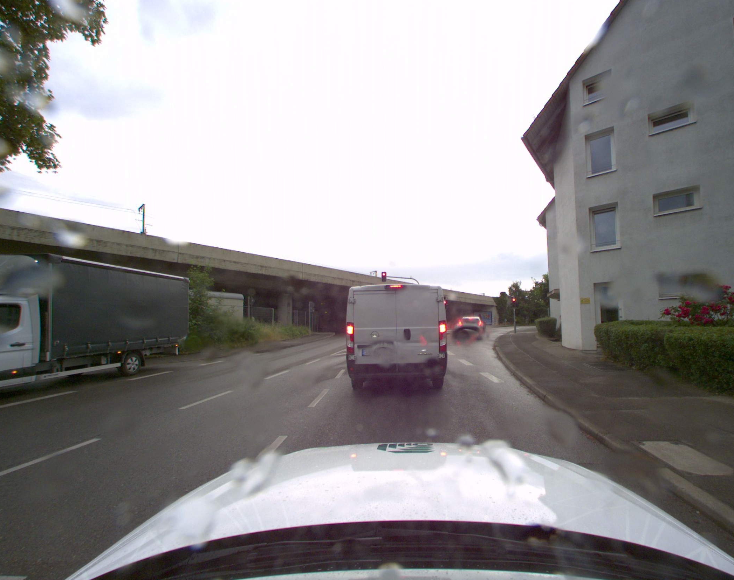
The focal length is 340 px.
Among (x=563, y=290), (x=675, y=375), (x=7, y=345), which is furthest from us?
(x=563, y=290)

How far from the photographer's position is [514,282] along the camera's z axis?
77026 millimetres

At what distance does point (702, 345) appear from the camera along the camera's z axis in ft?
17.0

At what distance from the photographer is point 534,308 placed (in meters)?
74.8

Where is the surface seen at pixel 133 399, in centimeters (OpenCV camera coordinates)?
(-465, 220, 722)

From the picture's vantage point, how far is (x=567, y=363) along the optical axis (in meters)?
8.93

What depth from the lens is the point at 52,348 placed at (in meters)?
8.72

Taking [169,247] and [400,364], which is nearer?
[400,364]

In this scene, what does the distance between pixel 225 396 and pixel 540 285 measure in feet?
104

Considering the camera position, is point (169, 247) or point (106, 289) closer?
point (106, 289)

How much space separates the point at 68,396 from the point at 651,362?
12824 millimetres

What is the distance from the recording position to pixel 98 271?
33.2 feet

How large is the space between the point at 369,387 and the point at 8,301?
8.06 m

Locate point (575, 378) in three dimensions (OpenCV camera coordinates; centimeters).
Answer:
(462, 192, 697)

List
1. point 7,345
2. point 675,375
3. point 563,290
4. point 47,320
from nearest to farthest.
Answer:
point 675,375
point 7,345
point 47,320
point 563,290

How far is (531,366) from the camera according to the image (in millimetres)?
9035

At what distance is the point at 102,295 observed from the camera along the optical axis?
1010cm

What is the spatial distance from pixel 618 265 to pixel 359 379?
10131 millimetres

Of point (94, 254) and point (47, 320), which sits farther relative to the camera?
point (94, 254)

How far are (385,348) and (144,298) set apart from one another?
884cm

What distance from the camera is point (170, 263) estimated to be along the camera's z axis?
29236mm

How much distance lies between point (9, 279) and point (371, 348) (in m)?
8.13

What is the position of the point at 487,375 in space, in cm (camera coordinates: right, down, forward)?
(316, 220, 839)
